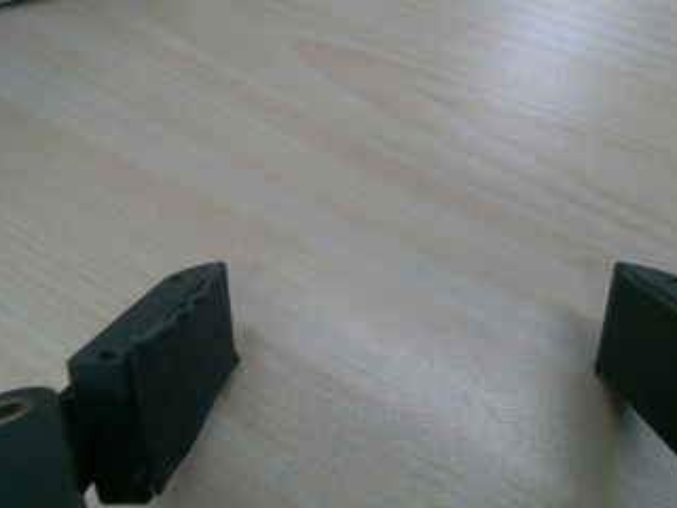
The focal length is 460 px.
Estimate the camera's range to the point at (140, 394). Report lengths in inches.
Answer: 2.5 in or so.
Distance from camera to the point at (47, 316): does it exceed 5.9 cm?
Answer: yes
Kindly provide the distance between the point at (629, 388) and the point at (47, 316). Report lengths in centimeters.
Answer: Around 12.6 cm.
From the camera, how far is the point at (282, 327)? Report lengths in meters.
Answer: Roughly 0.108 m from the viewpoint.
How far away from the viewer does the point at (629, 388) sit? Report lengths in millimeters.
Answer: About 77 mm.
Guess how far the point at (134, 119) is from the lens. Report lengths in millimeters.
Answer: About 142 mm from the camera.
